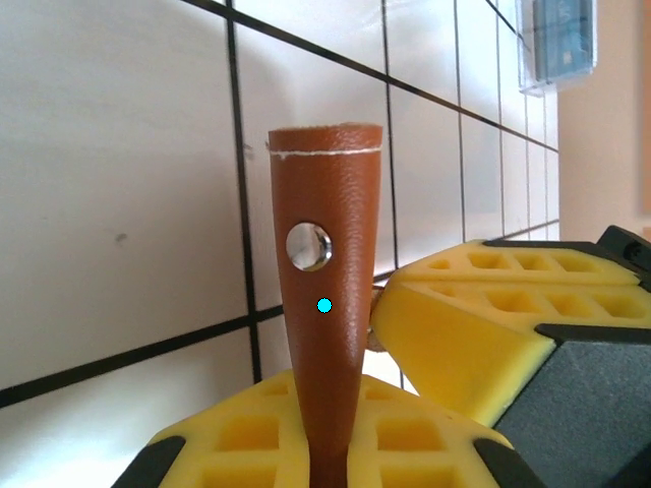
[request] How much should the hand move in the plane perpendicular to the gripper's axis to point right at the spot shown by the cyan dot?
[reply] left 0.1 cm; up 4.2 cm
